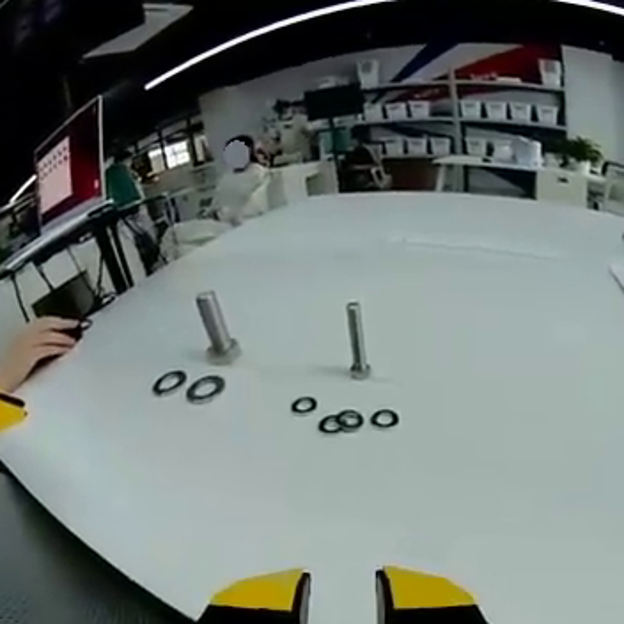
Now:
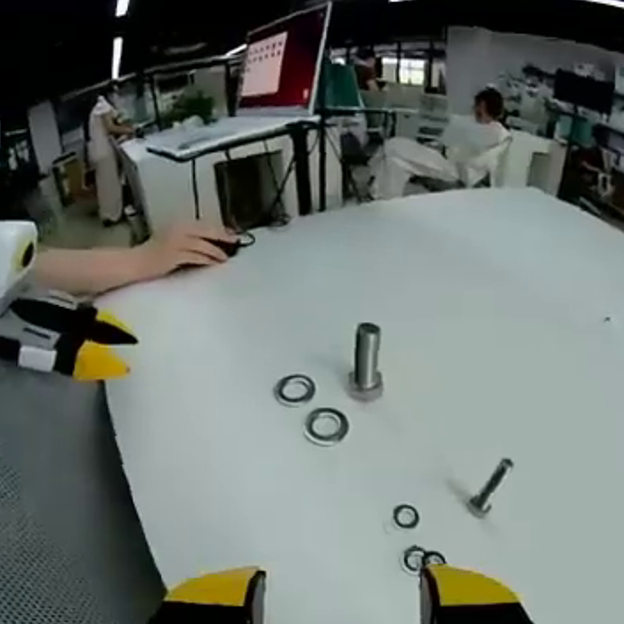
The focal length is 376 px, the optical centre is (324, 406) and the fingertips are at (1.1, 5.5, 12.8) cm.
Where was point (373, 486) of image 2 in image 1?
[264, 404]
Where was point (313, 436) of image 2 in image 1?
[197, 399]
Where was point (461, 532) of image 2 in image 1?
[356, 392]
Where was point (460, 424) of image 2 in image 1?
[314, 338]
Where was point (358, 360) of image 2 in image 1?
[210, 328]
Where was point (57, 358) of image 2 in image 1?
out of view
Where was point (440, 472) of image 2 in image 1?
[315, 368]
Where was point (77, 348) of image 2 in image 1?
out of view
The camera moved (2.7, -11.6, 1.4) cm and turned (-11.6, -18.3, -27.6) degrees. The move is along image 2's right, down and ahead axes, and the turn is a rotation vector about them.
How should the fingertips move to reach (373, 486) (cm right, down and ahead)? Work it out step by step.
Match in image 1: (264, 404)
Lens distortion: small
Corrected for the turn = (264, 404) rotated by (11.6, 18.3, 27.6) degrees = (408, 330)
Parallax in y = 330 - 486 = -156 px
Pixels from centre = 330 - 406 = -76 px
Depth = (focal length * move down - pixels from centre * move ahead) / parallax = (376 * (-11.6) - (-76) * 1.4) / (-156) = (-4361.6 - (-106.4)) / (-156) = -4255.2 / (-156) = 27.3 cm
Right of the camera = (x - centre x) * depth / focal length = (373 - 324) * 27.3 / 376 = 3.6 cm
Down from the camera = (y - centre y) * depth / focal length = (486 - 406) * 27.3 / 376 = 5.8 cm
Offset = (right, down, depth) - fingertips = (3.6, 5.8, 27.3) - (1.1, 5.5, 12.8) = (2.5, 0.3, 14.5) cm
Is that point where the fingertips would close? no
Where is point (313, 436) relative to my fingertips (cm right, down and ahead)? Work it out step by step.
Match in image 1: (197, 399)
Lens distortion: small
Corrected for the turn = (197, 399) rotated by (11.6, 18.3, 27.6) degrees = (351, 296)
Parallax in y = 296 - 436 = -140 px
Pixels from centre = 296 - 406 = -110 px
Depth = (focal length * move down - pixels from centre * move ahead) / parallax = (376 * (-11.6) - (-110) * 1.4) / (-140) = (-4361.6 - (-154)) / (-140) = -4207.6 / (-140) = 30.1 cm
Right of the camera = (x - centre x) * depth / focal length = (313 - 324) * 30.1 / 376 = -0.9 cm
Down from the camera = (y - centre y) * depth / focal length = (436 - 406) * 30.1 / 376 = 2.4 cm
Offset = (right, down, depth) - fingertips = (-0.9, 2.4, 30.1) - (1.1, 5.5, 12.8) = (-2.0, -3.1, 17.3) cm
Is that point where the fingertips would close? no
